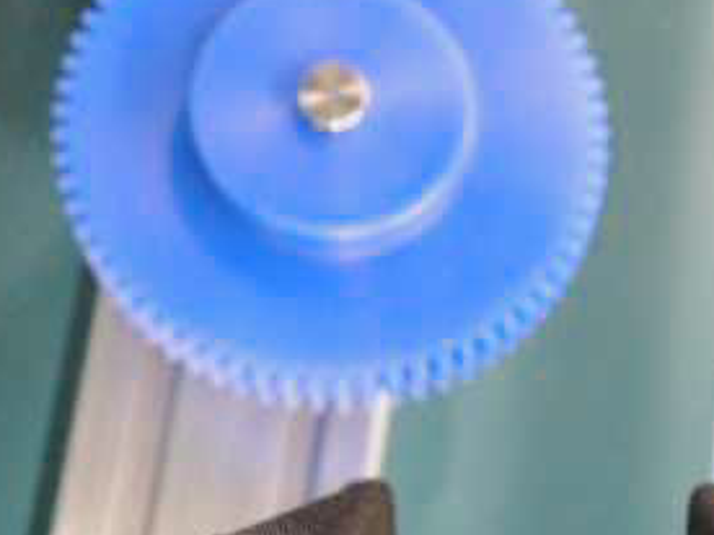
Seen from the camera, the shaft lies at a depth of 27.3 cm.
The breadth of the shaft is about 1.2 cm.
